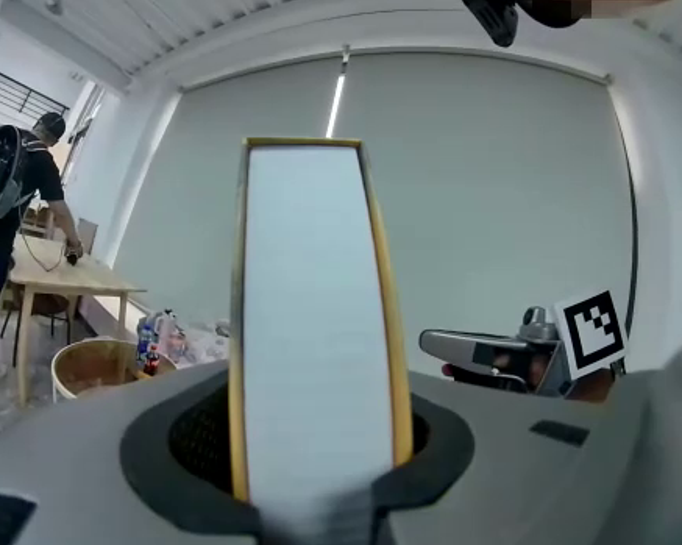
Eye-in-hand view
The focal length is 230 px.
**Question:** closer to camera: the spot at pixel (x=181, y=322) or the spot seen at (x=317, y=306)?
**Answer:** The spot seen at (x=317, y=306).

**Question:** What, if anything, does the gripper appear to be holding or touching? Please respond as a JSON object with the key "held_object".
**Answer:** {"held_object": "a tall white panel with a yellowish border"}

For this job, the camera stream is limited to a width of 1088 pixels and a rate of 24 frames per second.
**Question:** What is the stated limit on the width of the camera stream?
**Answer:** 1088 pixels

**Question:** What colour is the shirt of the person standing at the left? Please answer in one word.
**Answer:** Black

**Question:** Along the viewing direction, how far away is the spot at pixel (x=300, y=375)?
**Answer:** Approximately 0.07 m.

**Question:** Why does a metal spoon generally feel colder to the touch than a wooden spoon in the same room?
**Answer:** Metal conducts heat away from the skin faster than wood does.

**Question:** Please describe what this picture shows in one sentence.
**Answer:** The picture shows a wide-angle indoor view past a tall, pale panel with a yellowish border, with a person by a wooden table at the left, a round container and bottles nearby, and a square black-and-white marker at the right.

